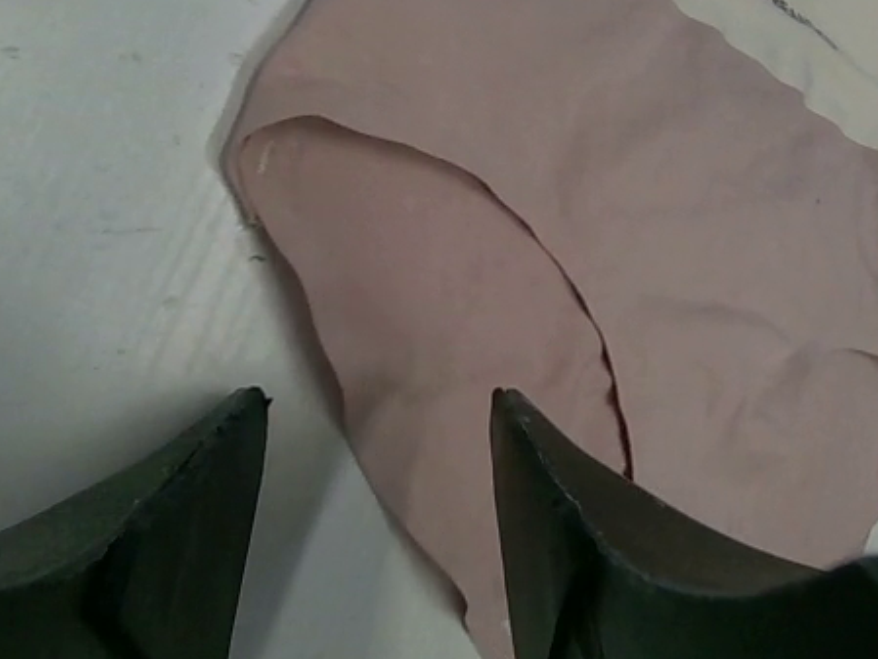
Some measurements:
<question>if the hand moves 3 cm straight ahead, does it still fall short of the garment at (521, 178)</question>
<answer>Yes.</answer>
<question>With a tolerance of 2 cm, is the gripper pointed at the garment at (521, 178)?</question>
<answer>No.</answer>
